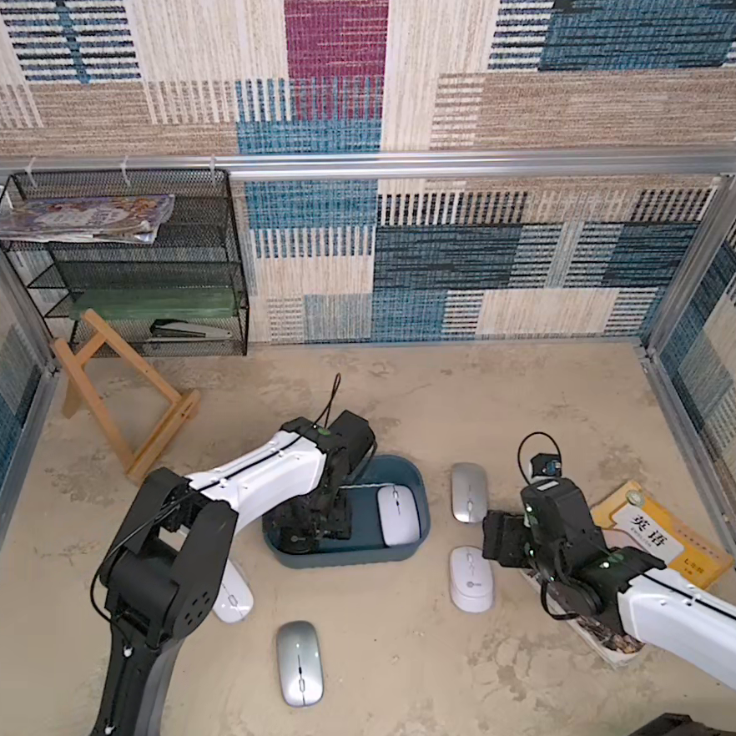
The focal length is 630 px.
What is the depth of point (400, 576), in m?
0.939
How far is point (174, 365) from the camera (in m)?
1.203
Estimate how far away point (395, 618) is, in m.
0.899
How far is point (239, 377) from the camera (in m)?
1.181
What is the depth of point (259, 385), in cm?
117.2
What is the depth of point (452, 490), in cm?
100.9
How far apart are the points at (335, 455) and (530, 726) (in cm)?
43.9
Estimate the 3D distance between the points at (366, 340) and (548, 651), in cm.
64.8
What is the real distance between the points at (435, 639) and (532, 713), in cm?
15.0
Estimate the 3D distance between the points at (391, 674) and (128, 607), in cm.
43.0
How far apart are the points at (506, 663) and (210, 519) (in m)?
0.526
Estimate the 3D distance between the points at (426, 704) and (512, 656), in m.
0.137
